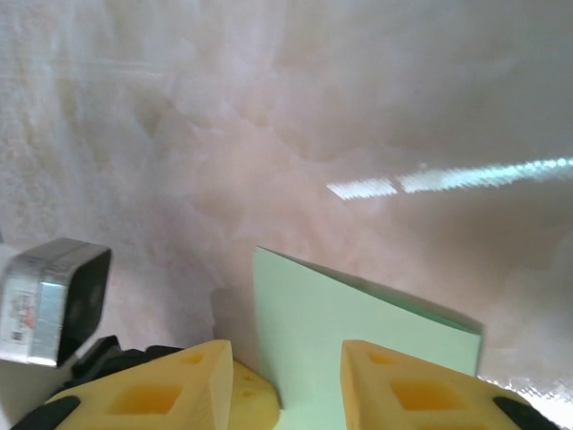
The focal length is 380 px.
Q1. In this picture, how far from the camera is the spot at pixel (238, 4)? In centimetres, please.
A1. I'd estimate 14.2 centimetres.

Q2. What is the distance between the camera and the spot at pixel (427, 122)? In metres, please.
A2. Maybe 0.103 metres.

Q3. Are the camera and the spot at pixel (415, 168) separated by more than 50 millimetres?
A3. Yes.

